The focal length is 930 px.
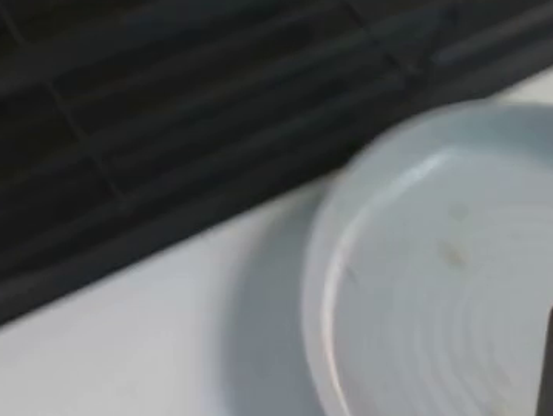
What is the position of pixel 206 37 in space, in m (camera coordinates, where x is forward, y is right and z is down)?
(0.380, -0.029, -0.070)

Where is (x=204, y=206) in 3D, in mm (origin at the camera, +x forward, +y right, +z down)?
(348, -27, -1)

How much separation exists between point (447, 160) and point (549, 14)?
0.09 m

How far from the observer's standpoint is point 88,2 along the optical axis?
0.38 meters

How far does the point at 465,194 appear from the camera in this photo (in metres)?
0.37

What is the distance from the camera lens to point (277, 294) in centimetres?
34.5

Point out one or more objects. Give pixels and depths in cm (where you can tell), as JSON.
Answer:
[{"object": "plate", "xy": [476, 257], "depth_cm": 35.7}, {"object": "rack", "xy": [90, 23]}]

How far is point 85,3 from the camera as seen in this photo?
38.2cm

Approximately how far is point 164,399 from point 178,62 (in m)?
0.13

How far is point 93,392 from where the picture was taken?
31.9cm

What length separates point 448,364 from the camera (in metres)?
0.33

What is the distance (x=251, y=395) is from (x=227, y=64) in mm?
133

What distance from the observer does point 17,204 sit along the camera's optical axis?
329mm

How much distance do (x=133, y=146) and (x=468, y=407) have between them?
152 mm

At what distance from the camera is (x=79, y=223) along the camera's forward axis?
0.33 meters
